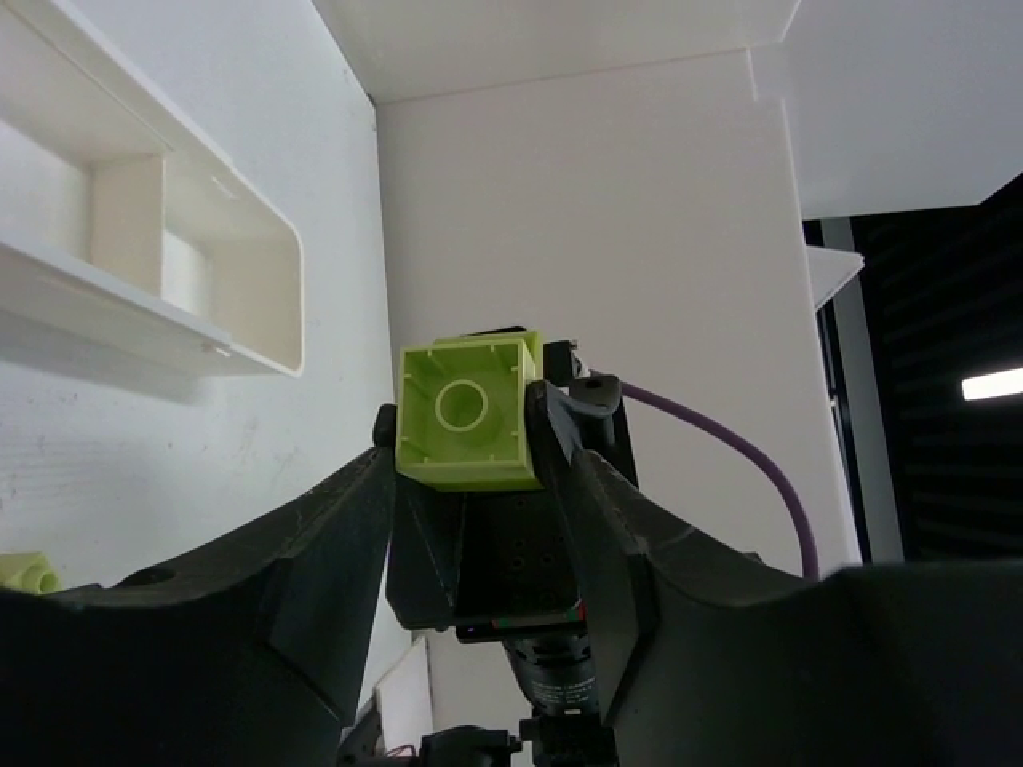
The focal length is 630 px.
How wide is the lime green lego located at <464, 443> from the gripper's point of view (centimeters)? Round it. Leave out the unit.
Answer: 3
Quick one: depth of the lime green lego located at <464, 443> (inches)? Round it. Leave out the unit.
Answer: 6
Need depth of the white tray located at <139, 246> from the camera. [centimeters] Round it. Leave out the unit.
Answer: 28
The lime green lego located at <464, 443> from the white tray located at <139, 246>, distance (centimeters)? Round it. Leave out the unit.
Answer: 22
